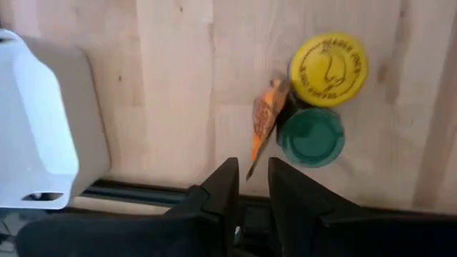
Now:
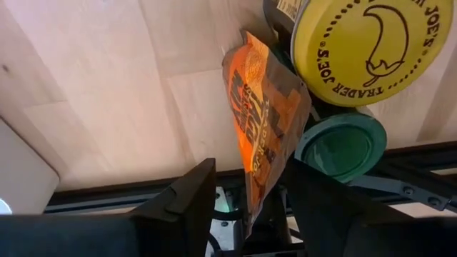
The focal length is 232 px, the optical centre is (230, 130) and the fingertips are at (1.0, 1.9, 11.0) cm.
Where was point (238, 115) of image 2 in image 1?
[257, 125]
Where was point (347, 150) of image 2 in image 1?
[318, 138]
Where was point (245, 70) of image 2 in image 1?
[267, 95]
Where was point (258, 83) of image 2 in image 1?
[271, 97]
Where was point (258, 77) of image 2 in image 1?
[272, 94]
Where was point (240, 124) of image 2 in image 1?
[257, 131]
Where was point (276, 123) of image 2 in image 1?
[275, 108]
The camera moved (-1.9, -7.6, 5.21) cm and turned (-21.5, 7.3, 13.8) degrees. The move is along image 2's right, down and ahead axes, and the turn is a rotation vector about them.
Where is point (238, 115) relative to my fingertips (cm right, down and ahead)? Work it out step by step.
Same point in image 1: (257, 125)
Lens distortion: small
Corrected for the turn = (257, 125) rotated by (21.5, -7.3, -13.8) degrees = (215, 31)
Parallax in y = 31 − 115 = -84 px
Pixels from centre = 31 − 130 = -99 px
Depth = (focal length × move down − pixels from centre × move ahead) / parallax = (232 × (-7.6) − (-99) × 5.21) / (-84) = (-1763.2 − (-515.79)) / (-84) = -1247.41 / (-84) = 14.9 cm
Right of the camera = (x − centre x) × depth / focal length = (238 − 230) × 14.9 / 232 = 0.5 cm
Down from the camera = (y − centre y) × depth / focal length = (115 − 130) × 14.9 / 232 = -1.0 cm
From the fingertips = (right, down, depth) − fingertips = (0.5, -1.0, 14.9) − (1.0, 1.9, 11.0) = (-0.5, -2.9, 3.9) cm
Between the fingers? no
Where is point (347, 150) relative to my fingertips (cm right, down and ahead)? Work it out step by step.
Same point in image 1: (318, 138)
Lens distortion: small
Corrected for the turn = (318, 138) rotated by (21.5, -7.3, -13.8) degrees = (279, 31)
Parallax in y = 31 − 150 = -119 px
Pixels from centre = 31 − 130 = -99 px
Depth = (focal length × move down − pixels from centre × move ahead) / parallax = (232 × (-7.6) − (-99) × 5.21) / (-119) = (-1763.2 − (-515.79)) / (-119) = -1247.41 / (-119) = 10.5 cm
Right of the camera = (x − centre x) × depth / focal length = (347 − 230) × 10.5 / 232 = 5.3 cm
Down from the camera = (y − centre y) × depth / focal length = (150 − 130) × 10.5 / 232 = 0.9 cm
From the fingertips = (right, down, depth) − fingertips = (5.3, 0.9, 10.5) − (1.0, 1.9, 11.0) = (4.3, -1.0, -0.5) cm
Between the fingers? maybe
